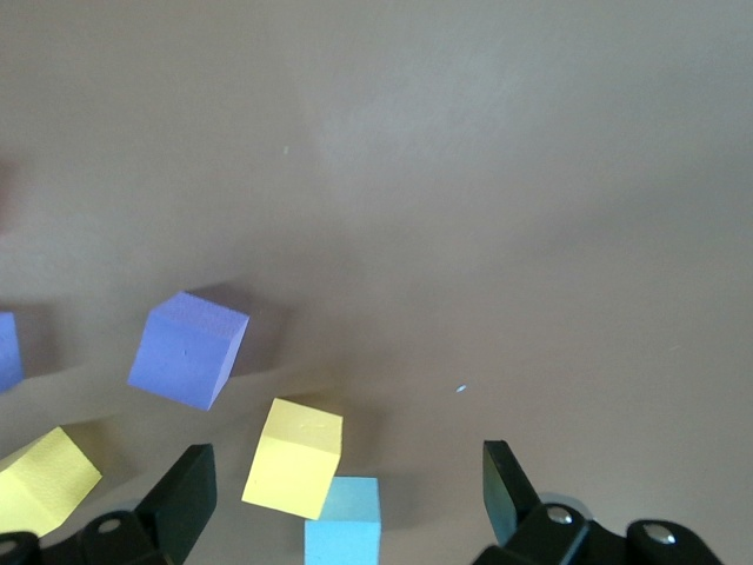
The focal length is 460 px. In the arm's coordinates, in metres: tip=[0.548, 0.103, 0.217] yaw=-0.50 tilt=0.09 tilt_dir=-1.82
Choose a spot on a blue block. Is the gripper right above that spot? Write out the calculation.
Blue block: pixel (344, 519)
Where the gripper would land: (357, 302)
Offset right in the image ~ -0.014 m
Offset up in the image ~ -0.168 m
Image right, in the arm's axes = (cos(yaw), sin(yaw)) = (cos(-0.50), sin(-0.50)) = (0.878, -0.479)
Image up, in the arm's axes = (-sin(yaw), cos(yaw)) = (0.479, 0.878)
Move = offset right * image right + offset up * image up = -0.014 * (0.878, -0.479) + (-0.168) * (0.479, 0.878) = (-0.093, -0.141) m
Goal = tip + move = (0.548, 0.103) + (-0.093, -0.141) = (0.455, -0.038) m
Distance to move = sqrt((-0.093)**2 + (-0.141)**2) = 0.169 m
Lined up (within 0.02 m)? 0.169 >= 0.02, so no
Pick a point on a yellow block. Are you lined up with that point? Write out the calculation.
Yellow block: pixel (294, 459)
Where the gripper would land: (357, 302)
Offset right in the image ~ -0.049 m
Offset up in the image ~ -0.108 m
Image right, in the arm's axes = (cos(yaw), sin(yaw)) = (cos(-0.50), sin(-0.50)) = (0.878, -0.479)
Image up, in the arm's axes = (-sin(yaw), cos(yaw)) = (0.479, 0.878)
Move = offset right * image right + offset up * image up = -0.049 * (0.878, -0.479) + (-0.108) * (0.479, 0.878) = (-0.095, -0.071) m
Goal = tip + move = (0.548, 0.103) + (-0.095, -0.071) = (0.453, 0.032) m
Distance to move = sqrt((-0.095)**2 + (-0.071)**2) = 0.119 m
Lined up (within 0.02 m)? 0.119 >= 0.02, so no
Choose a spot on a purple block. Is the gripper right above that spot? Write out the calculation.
Purple block: pixel (187, 349)
Where the gripper would land: (357, 302)
Offset right in the image ~ -0.120 m
Offset up in the image ~ -0.016 m
Image right, in the arm's axes = (cos(yaw), sin(yaw)) = (cos(-0.50), sin(-0.50)) = (0.878, -0.479)
Image up, in the arm's axes = (-sin(yaw), cos(yaw)) = (0.479, 0.878)
Move = offset right * image right + offset up * image up = -0.120 * (0.878, -0.479) + (-0.016) * (0.479, 0.878) = (-0.113, 0.043) m
Goal = tip + move = (0.548, 0.103) + (-0.113, 0.043) = (0.435, 0.146) m
Distance to move = sqrt((-0.113)**2 + 0.043**2) = 0.121 m
Lined up (within 0.02 m)? 0.121 >= 0.02, so no
